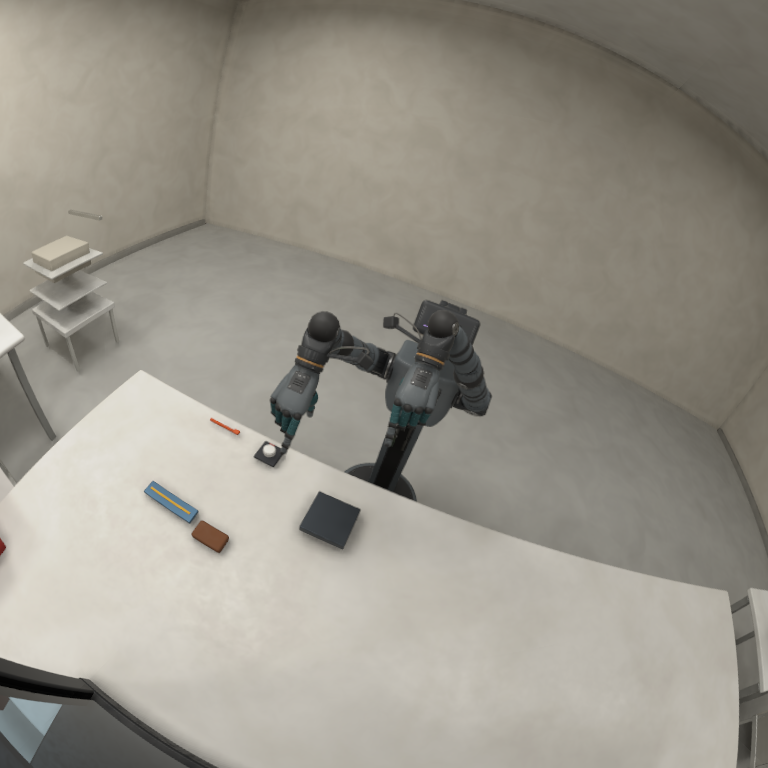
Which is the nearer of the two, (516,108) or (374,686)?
(374,686)

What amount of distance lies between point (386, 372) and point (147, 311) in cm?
282.7

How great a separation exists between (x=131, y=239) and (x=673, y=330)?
7100mm

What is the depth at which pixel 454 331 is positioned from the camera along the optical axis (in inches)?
26.77

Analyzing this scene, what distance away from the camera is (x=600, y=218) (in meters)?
3.186

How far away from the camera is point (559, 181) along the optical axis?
3131 mm

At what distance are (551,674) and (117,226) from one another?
528.8 cm

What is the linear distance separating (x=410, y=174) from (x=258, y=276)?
2103 mm

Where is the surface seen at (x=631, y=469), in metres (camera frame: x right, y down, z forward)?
(2.315, 0.800, 2.704)

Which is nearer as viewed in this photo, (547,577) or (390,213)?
(547,577)

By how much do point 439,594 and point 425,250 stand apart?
3.937 m

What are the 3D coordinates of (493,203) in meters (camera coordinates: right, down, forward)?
(1.236, -2.037, 3.533)

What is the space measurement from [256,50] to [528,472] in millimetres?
5756

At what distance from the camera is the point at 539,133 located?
289.6cm

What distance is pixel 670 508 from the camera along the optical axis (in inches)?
94.93

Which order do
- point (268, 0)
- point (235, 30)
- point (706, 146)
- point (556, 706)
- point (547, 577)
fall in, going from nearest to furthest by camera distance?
point (556, 706) → point (547, 577) → point (706, 146) → point (268, 0) → point (235, 30)

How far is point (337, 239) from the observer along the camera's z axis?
14.333ft

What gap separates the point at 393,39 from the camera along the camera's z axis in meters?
2.657

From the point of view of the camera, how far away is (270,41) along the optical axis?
2.887m

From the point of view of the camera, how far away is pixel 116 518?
0.791 meters

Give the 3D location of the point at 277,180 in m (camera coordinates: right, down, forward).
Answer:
(-1.427, -2.727, 4.087)

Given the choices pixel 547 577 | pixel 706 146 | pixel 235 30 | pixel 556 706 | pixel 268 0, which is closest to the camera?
pixel 556 706

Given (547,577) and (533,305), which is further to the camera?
(533,305)
